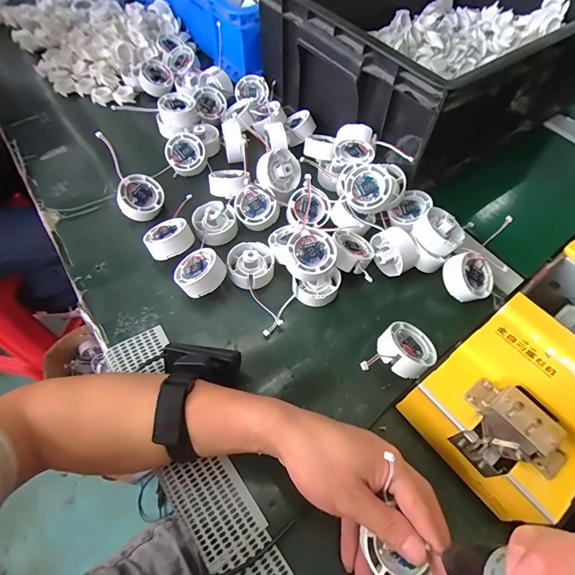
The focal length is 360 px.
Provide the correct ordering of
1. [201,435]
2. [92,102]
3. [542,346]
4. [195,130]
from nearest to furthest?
[542,346] < [201,435] < [195,130] < [92,102]

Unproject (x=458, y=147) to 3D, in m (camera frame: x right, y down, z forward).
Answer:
(0.234, -0.191, 0.498)

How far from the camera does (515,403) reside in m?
0.262

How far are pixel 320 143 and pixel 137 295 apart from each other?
1.063ft

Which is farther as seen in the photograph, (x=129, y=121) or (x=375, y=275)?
(x=129, y=121)

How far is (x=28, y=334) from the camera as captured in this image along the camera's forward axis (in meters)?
0.939

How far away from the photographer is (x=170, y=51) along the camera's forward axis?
649 millimetres

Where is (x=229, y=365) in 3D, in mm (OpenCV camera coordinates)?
(-54, 73, 340)

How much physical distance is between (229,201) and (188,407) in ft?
0.964

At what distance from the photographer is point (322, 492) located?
250 millimetres

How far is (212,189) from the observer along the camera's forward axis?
0.479 m

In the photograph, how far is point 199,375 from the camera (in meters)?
0.317

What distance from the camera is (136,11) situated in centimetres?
71.3

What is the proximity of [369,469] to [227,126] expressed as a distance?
0.464m

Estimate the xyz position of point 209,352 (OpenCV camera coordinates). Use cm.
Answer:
(-7.3, 6.0, 34.0)

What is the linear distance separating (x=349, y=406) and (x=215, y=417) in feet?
0.473

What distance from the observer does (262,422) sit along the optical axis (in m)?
0.272

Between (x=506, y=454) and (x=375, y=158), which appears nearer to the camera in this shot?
(x=506, y=454)

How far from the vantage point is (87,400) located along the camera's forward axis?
0.945 ft

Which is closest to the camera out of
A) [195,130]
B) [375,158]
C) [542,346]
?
[542,346]

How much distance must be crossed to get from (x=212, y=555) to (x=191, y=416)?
0.118m

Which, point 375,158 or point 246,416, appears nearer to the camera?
point 246,416

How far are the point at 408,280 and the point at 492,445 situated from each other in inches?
8.18
